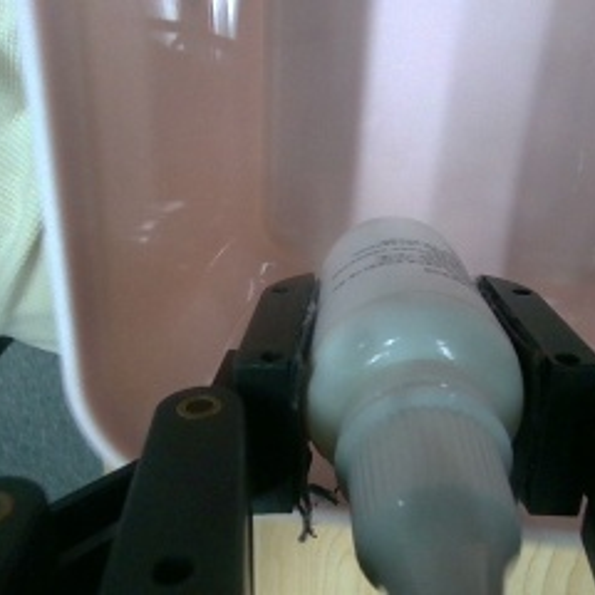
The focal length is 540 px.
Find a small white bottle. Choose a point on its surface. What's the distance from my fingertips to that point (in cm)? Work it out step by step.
Where the fingertips would meet: pixel (383, 328), depth ≈ 11.2 cm
Small white bottle: pixel (412, 415), depth ≈ 6.6 cm
Forward = object depth − fingertip depth = 6.6 − 11.2 = -4.6 cm
Right of the fingertips ≈ 0.0 cm
Down from the fingertips ≈ 0.8 cm
Straight-line distance = √(forward² + right² + down²) = √((-4.6)² + 0.0² + 0.8²) = 4.7 cm
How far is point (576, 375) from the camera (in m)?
0.074
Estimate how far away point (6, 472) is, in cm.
106.7
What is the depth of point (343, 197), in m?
0.202
